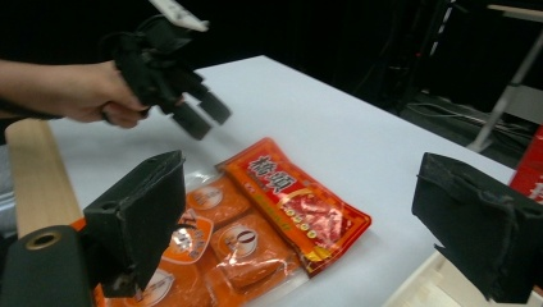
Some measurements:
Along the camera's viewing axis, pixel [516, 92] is 53 inches out.
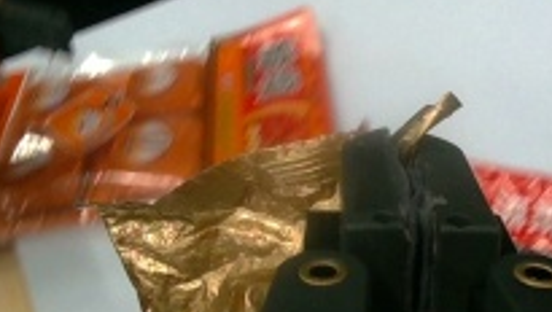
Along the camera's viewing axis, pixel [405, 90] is 17 inches out.
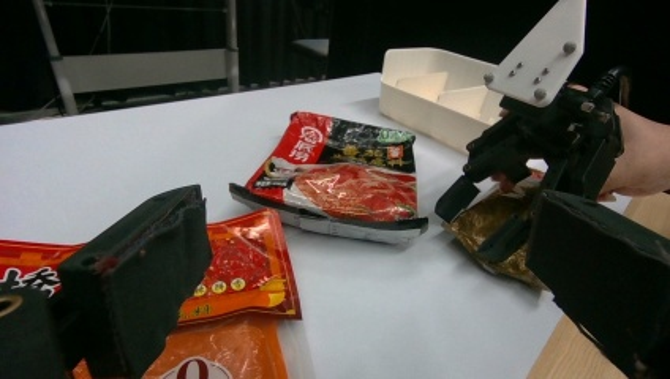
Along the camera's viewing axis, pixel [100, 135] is 15 inches out.
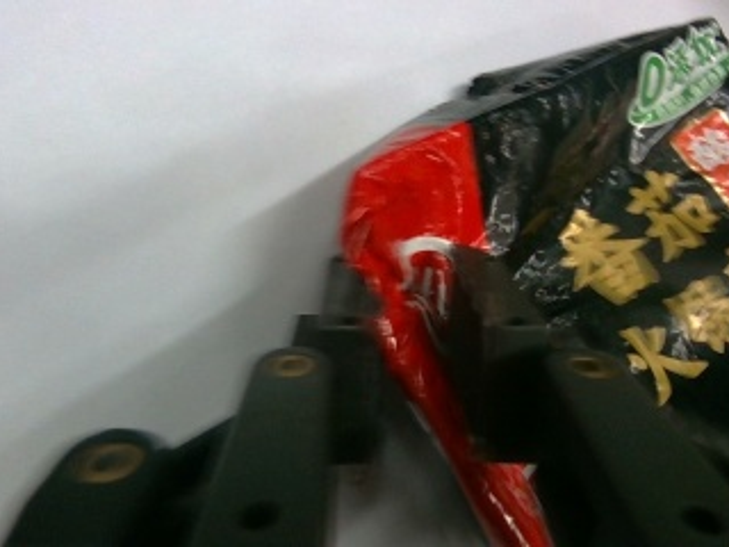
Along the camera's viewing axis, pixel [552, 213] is 4 inches out.
